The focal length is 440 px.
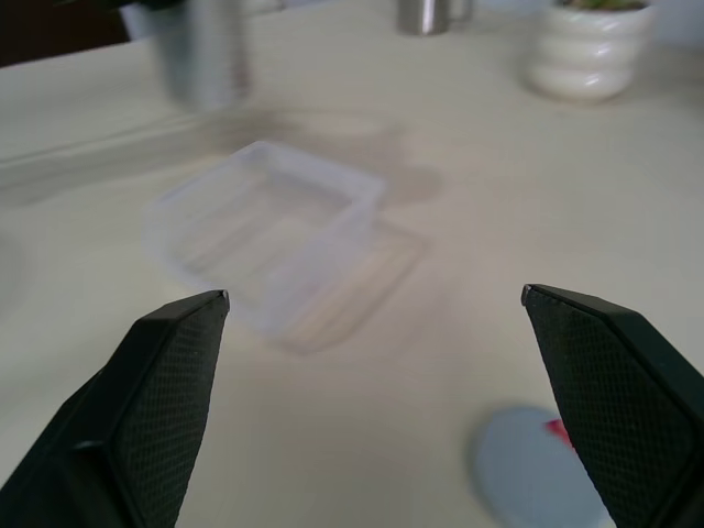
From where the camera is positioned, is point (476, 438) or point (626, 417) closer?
point (626, 417)

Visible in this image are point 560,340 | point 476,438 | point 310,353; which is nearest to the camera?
point 560,340

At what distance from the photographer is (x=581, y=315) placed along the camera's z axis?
0.080 metres

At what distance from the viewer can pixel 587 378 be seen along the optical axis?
77 mm

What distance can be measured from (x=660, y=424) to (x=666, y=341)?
1.5 cm

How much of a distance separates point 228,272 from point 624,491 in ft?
0.772

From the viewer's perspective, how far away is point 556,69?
42.2cm

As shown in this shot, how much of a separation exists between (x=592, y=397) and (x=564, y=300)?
0.065ft

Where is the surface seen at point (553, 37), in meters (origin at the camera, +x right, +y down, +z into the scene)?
(0.197, -0.213, 0.407)

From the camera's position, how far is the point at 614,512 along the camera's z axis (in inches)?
2.74

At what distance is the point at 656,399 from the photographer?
0.061 m

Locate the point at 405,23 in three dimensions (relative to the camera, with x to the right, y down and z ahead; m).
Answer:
(0.085, -0.340, 0.613)

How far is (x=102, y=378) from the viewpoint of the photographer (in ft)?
0.207

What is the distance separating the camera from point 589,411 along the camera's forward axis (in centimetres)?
7.6

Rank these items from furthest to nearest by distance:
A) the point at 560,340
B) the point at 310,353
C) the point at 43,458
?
the point at 310,353, the point at 560,340, the point at 43,458

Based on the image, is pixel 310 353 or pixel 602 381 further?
pixel 310 353

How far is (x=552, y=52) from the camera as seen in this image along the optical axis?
0.415 meters

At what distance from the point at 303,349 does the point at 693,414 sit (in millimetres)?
182

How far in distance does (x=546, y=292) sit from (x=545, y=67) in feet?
1.387

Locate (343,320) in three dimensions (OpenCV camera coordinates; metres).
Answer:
(-0.001, 0.032, 0.239)

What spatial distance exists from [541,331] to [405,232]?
0.197m

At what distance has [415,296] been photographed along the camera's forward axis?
249 mm

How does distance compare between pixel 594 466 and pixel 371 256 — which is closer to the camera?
pixel 594 466
